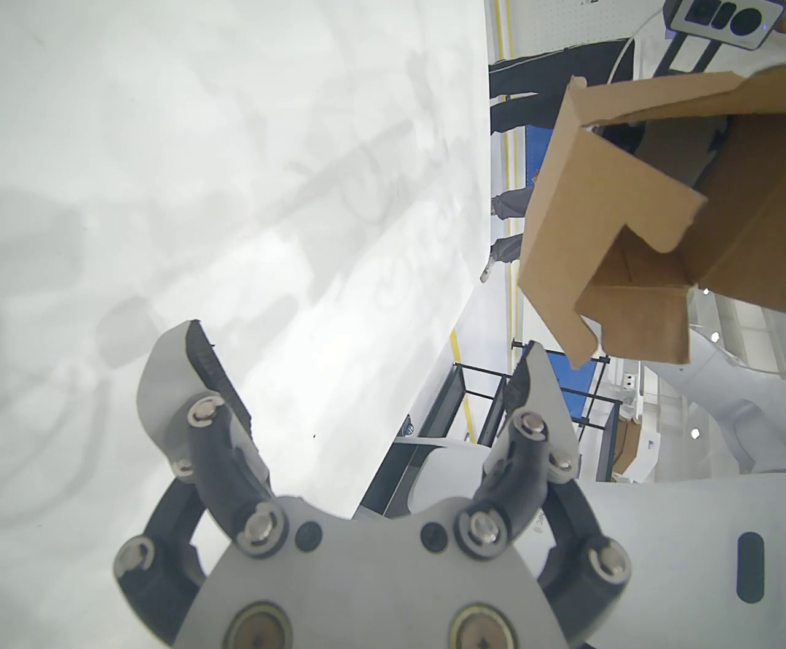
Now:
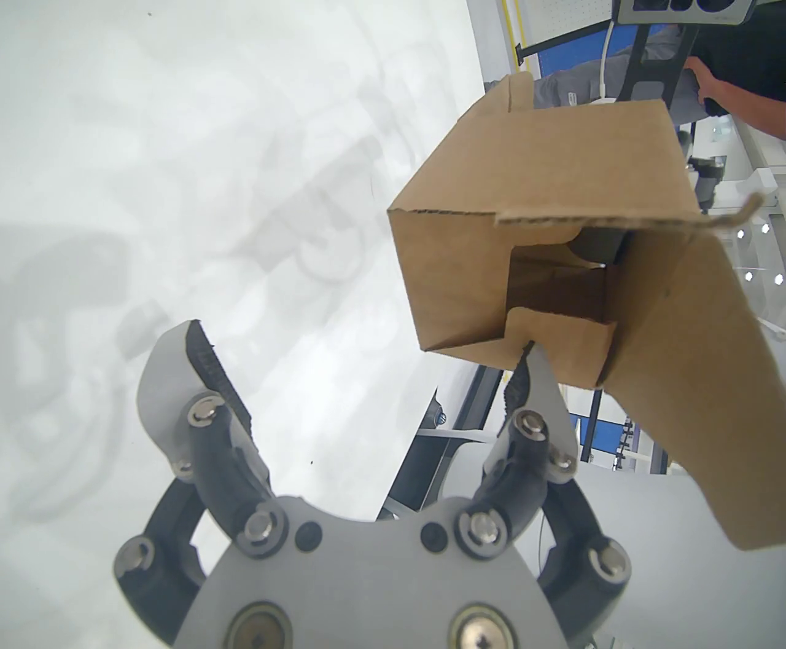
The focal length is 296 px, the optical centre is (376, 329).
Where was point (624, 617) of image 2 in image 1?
hidden
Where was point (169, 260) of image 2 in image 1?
[235, 208]
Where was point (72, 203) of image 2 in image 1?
[166, 131]
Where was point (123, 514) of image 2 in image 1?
[147, 452]
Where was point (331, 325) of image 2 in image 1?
[349, 305]
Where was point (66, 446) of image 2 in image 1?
[110, 368]
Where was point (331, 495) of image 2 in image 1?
[325, 474]
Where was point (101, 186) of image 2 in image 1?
[192, 123]
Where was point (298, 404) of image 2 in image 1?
[313, 375]
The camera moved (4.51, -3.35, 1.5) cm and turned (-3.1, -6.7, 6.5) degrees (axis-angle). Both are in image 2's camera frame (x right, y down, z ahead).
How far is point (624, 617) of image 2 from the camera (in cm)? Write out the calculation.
In image 1: hidden, so can't triangulate
Depth: about 29.2 cm
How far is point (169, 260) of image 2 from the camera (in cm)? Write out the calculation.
In image 1: (235, 208)
Lens distortion: small
Without the rotation = (235, 208) rotated by (3.1, 6.7, -6.5) degrees = (260, 210)
Shift in x = 260 - 169 = 91 px
Pixels from centre = 260 - 376 = -116 px
Depth = (focal length * move right - pixels from centre * move ahead) / shift = (296 * 4.51 - (-116) * 1.5) / 91 = (1334.96 - (-174)) / 91 = 1508.96 / 91 = 16.6 cm
